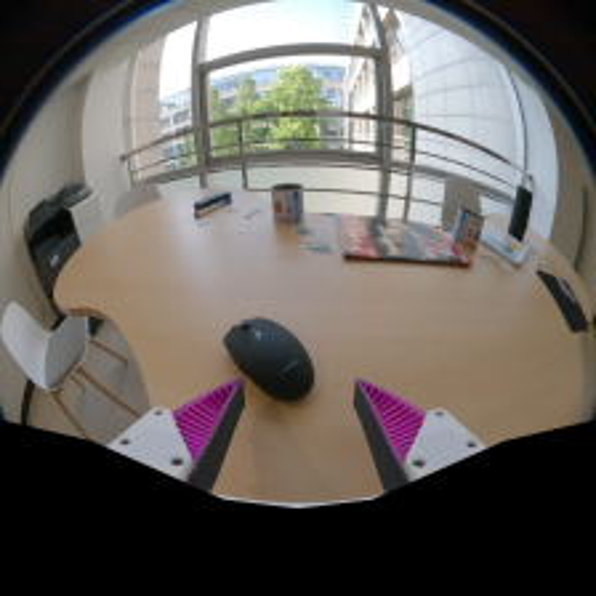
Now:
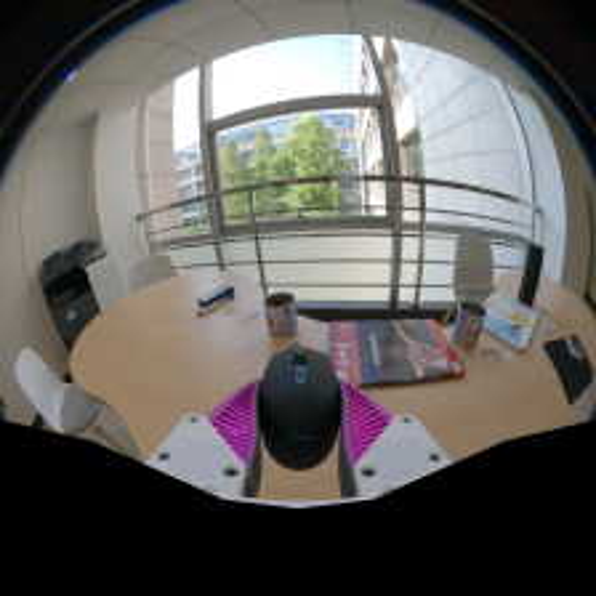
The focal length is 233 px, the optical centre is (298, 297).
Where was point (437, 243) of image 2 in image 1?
[426, 184]
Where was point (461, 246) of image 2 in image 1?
[450, 189]
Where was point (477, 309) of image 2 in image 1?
[476, 215]
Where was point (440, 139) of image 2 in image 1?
[433, 98]
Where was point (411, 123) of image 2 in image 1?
[404, 80]
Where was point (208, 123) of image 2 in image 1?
[201, 64]
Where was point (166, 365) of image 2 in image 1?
[162, 259]
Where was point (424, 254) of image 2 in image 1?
[412, 192]
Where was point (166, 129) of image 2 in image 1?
[155, 75]
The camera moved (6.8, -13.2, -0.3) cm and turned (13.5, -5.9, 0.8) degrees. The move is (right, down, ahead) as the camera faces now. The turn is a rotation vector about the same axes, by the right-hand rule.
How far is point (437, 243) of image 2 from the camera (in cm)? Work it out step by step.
In image 1: (426, 184)
Lens distortion: too large to triangulate
Estimated depth ≈ 157.5 cm
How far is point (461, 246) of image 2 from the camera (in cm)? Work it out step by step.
In image 1: (450, 189)
Lens distortion: too large to triangulate
Estimated depth ≈ 113.0 cm
